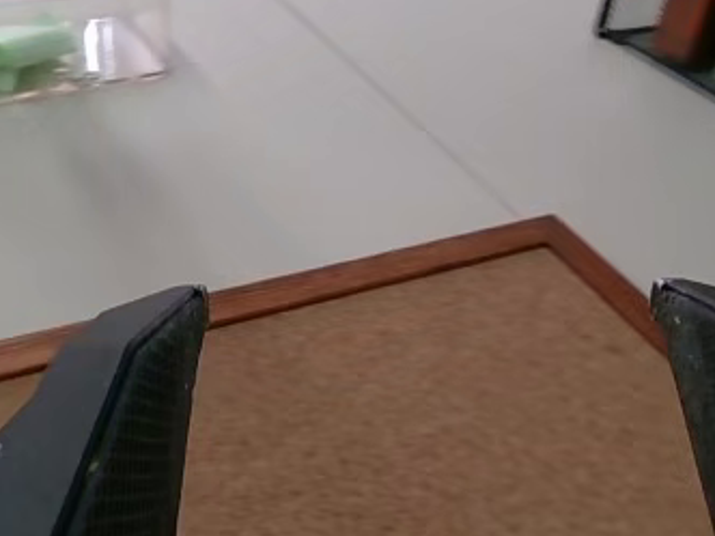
depth to the surface at (x=569, y=196) (cm): 44
depth to the surface at (x=485, y=140) (cm): 48
depth to the surface at (x=449, y=332) (cm): 33
depth to the surface at (x=257, y=524) (cm): 25
depth to the surface at (x=440, y=435) (cm): 29
depth to the surface at (x=423, y=89) (cm): 52
